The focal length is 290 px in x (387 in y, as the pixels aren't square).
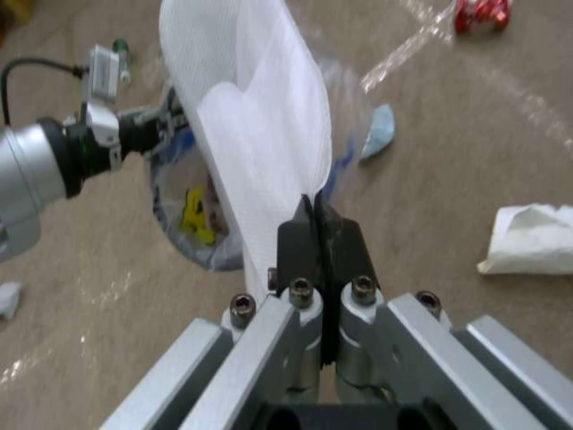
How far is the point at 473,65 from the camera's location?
682mm

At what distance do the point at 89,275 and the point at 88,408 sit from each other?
0.27 metres

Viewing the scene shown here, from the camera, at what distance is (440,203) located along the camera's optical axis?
0.59 meters

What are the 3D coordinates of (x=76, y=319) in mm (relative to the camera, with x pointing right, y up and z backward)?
(-564, -215, -771)

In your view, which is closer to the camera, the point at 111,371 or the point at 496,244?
the point at 496,244

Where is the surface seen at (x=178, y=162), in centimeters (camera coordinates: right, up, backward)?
(-14.5, 5.0, -38.7)

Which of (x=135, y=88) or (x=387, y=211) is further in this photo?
(x=135, y=88)

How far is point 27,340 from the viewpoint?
31.21 inches

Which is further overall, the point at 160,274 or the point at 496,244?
the point at 160,274

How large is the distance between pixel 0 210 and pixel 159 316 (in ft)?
1.43

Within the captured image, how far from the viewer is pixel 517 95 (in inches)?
24.64

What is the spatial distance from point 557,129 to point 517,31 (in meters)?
0.22

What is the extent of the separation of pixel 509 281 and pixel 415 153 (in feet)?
0.85

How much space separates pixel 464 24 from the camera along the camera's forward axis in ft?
2.31

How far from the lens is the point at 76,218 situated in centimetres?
90.9

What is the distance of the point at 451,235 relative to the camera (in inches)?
22.33

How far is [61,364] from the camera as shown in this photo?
28.94 inches
